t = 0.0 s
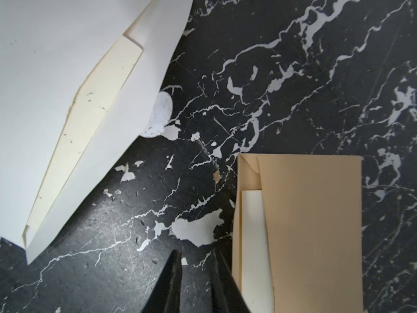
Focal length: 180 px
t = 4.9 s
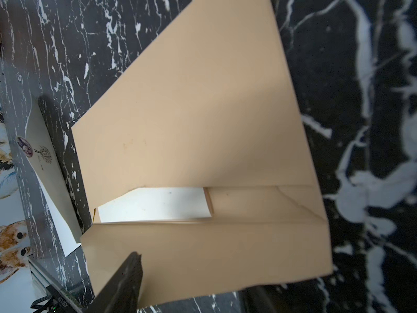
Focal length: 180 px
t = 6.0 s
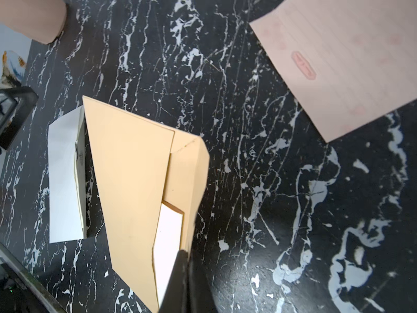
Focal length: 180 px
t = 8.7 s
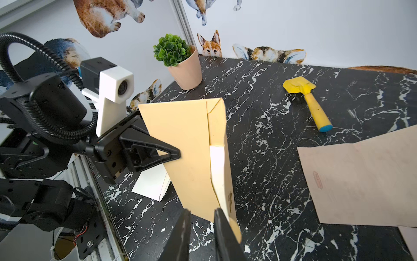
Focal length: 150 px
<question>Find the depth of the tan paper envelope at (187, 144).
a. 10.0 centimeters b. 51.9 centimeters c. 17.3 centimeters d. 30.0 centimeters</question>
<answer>c.</answer>
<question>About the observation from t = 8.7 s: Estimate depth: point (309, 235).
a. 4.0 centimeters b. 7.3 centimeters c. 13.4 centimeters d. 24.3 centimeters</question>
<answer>d.</answer>
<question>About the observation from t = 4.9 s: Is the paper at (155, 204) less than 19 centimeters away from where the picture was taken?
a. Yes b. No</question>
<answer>a.</answer>
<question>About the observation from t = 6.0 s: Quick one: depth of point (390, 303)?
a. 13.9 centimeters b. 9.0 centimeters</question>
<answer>a.</answer>
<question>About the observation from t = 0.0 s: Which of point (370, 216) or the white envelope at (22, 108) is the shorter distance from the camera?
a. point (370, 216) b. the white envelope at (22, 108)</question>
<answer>b.</answer>
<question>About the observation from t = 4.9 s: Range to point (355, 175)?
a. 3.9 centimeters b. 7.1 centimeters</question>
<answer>b.</answer>
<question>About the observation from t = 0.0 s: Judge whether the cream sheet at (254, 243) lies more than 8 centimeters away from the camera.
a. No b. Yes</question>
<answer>b.</answer>
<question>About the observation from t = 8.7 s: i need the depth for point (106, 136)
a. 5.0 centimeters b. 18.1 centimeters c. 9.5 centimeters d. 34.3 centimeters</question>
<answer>b.</answer>
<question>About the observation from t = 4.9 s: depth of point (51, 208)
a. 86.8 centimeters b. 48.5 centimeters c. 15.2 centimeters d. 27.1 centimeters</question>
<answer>d.</answer>
